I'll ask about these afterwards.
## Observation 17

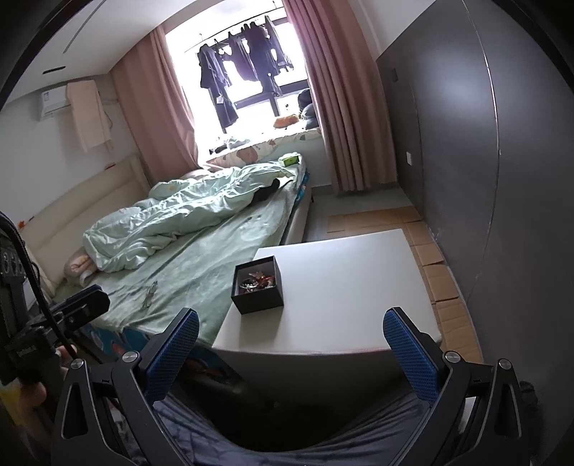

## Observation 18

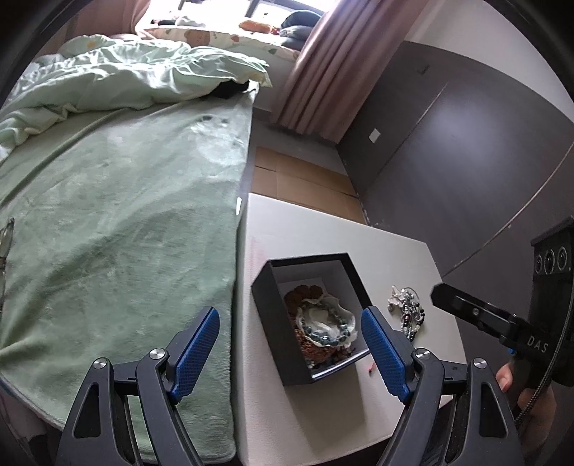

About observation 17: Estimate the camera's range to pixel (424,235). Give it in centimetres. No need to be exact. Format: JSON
{"result_cm": 116}
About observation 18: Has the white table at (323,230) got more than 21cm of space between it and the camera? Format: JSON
{"result": true}
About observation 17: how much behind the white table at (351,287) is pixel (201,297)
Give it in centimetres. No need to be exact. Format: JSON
{"result_cm": 11}
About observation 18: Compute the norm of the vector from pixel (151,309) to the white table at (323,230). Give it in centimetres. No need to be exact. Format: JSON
{"result_cm": 27}
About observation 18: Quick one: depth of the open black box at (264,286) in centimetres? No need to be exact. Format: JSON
{"result_cm": 21}
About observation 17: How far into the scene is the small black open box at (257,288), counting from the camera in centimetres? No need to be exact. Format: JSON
{"result_cm": 47}
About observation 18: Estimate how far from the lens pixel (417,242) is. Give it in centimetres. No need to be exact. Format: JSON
{"result_cm": 46}
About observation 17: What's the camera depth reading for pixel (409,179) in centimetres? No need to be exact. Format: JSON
{"result_cm": 143}
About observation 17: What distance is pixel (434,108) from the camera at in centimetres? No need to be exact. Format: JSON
{"result_cm": 69}
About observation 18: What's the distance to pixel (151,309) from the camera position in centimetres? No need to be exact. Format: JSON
{"result_cm": 18}
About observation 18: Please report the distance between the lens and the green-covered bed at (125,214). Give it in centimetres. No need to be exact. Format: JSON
{"result_cm": 21}
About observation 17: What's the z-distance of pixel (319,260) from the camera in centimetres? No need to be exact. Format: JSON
{"result_cm": 56}
